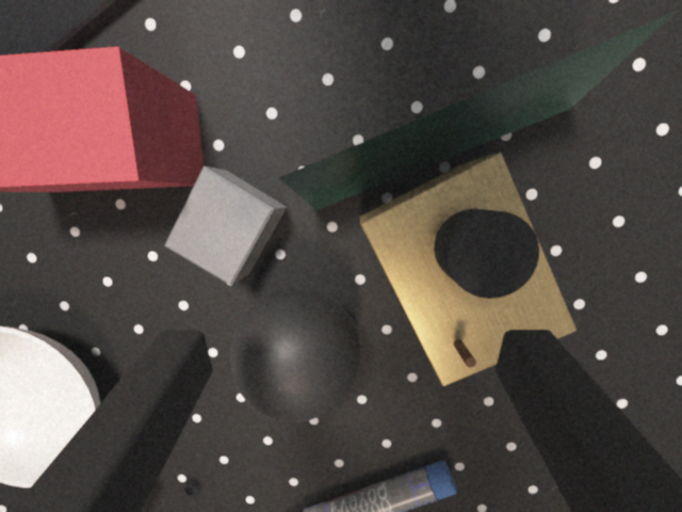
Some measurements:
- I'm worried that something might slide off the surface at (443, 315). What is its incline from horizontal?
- 0 degrees
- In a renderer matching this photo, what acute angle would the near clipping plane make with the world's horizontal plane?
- 11 degrees
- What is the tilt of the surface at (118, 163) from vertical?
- 90 degrees
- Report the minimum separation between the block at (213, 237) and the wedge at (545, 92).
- 15 millimeters
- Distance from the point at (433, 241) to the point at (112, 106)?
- 140 millimeters
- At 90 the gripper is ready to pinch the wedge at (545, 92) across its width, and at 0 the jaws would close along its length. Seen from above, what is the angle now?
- 21 degrees
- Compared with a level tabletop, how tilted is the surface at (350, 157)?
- 76 degrees
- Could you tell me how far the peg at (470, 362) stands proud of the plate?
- 17 millimeters
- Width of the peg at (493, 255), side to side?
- 32 millimeters
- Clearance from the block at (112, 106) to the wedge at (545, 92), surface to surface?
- 59 millimeters
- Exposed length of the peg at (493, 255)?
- 23 millimeters
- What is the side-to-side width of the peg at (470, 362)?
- 4 millimeters
